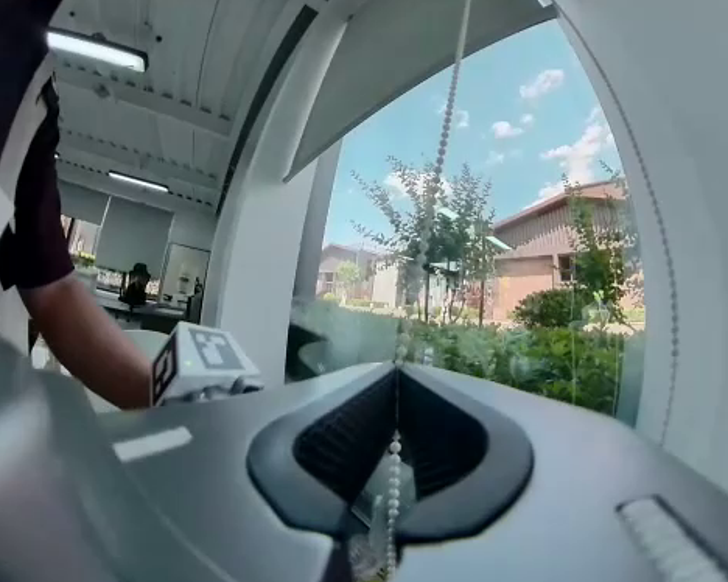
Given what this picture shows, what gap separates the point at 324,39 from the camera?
27.38 inches

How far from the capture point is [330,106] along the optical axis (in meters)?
0.544

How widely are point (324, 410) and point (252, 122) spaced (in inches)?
104.81

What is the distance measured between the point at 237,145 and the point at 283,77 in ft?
4.369

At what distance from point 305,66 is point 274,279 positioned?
2.720 feet

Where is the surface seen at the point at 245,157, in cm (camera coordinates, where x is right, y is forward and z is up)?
(-130.4, 214.5, 133.7)

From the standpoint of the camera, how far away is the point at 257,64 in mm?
1176

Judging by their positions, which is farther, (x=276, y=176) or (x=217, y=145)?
(x=217, y=145)

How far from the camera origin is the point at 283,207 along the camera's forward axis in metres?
0.684

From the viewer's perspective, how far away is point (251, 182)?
62.9 centimetres

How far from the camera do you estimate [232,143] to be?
7.250ft

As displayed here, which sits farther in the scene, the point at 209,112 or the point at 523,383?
the point at 209,112

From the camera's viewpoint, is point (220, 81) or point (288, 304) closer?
point (288, 304)

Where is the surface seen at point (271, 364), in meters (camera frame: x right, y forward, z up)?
(-0.274, 0.690, -0.221)

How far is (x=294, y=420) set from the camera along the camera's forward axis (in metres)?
0.073

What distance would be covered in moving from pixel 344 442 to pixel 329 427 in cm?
1.2

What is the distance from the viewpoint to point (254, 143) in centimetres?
202.7

